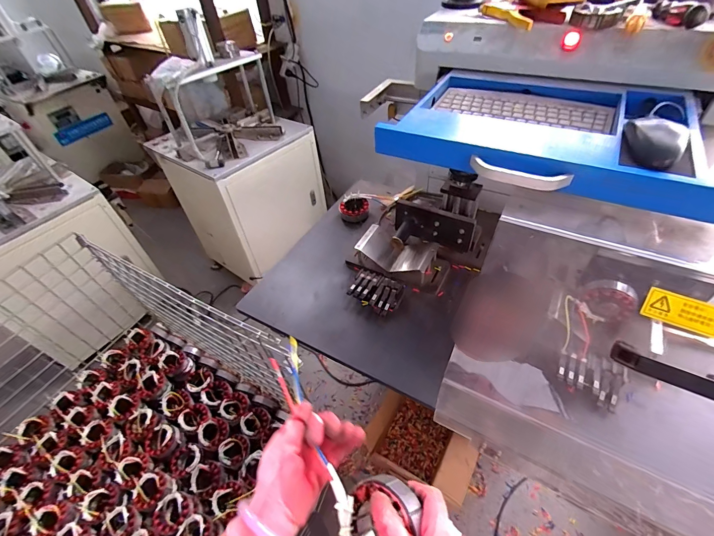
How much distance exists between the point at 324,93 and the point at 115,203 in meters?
1.176

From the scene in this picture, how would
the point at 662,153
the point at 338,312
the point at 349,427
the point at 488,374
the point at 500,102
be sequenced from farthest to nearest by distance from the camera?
1. the point at 488,374
2. the point at 338,312
3. the point at 500,102
4. the point at 662,153
5. the point at 349,427

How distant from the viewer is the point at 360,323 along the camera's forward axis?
74.4 cm

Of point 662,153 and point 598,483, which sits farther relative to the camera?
point 598,483

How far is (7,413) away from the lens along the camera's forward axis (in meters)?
0.994

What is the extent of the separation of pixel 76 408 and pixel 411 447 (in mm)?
1104

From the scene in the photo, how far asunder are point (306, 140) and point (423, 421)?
50.77 inches

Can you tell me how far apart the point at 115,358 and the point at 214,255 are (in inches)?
27.54

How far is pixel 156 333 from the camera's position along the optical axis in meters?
1.262

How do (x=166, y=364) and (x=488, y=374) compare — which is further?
(x=166, y=364)

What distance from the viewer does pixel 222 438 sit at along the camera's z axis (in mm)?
992

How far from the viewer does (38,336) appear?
101.3cm

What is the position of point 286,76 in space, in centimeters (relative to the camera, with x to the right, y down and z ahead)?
(-37.6, -102.7, 182.2)

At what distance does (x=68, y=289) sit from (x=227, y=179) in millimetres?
632

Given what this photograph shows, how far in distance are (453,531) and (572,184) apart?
17.60 inches

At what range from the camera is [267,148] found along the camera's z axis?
145.2cm

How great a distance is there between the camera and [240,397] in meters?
1.063

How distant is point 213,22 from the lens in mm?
1585

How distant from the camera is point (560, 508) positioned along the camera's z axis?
1.080 m

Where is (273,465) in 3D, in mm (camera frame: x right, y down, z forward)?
(-84, 197, 340)

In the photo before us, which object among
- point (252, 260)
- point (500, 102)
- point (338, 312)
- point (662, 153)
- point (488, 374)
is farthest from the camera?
point (252, 260)

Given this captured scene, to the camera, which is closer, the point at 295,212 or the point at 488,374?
the point at 488,374

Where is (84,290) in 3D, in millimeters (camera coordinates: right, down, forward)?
(-848, 71, 1060)
